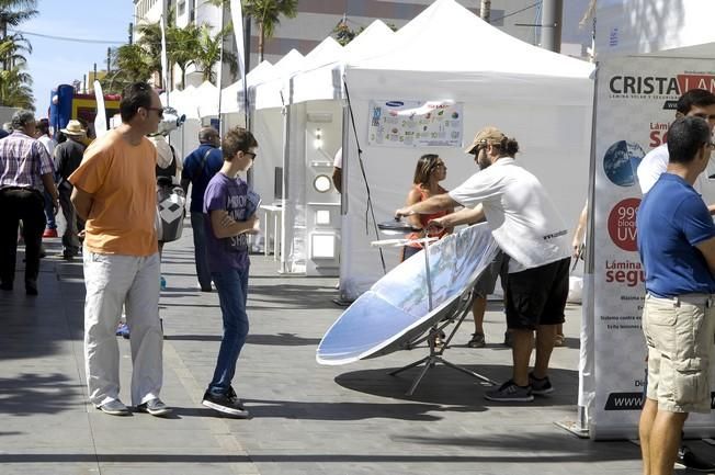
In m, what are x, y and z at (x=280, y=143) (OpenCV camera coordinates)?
(-1.26, -1.54, 19.39)

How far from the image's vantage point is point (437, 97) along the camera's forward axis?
516 inches

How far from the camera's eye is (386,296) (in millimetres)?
8773

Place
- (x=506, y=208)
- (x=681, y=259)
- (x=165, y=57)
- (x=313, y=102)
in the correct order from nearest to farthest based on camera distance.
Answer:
(x=681, y=259) < (x=506, y=208) < (x=313, y=102) < (x=165, y=57)

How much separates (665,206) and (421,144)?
313 inches

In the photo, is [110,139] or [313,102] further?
[313,102]

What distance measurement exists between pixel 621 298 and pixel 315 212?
9.52m

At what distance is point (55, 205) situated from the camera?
13.3m

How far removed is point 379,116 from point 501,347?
11.4 ft

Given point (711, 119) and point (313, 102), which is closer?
point (711, 119)

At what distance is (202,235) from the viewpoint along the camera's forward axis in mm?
13734

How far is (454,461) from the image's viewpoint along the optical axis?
257 inches

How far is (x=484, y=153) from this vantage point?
27.8 feet

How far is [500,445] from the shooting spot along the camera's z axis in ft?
22.8

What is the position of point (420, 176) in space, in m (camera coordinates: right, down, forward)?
(0.56, -0.55, 10.59)

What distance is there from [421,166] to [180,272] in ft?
21.8

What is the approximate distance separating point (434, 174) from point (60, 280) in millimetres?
6012

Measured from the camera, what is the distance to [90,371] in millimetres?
7305

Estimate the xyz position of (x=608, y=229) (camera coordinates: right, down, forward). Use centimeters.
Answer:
(147, -4, 696)

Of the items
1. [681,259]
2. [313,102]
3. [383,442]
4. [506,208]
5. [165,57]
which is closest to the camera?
[681,259]

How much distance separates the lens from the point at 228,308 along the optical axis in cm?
739

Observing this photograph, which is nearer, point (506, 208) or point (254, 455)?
point (254, 455)

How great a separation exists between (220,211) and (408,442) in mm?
1810
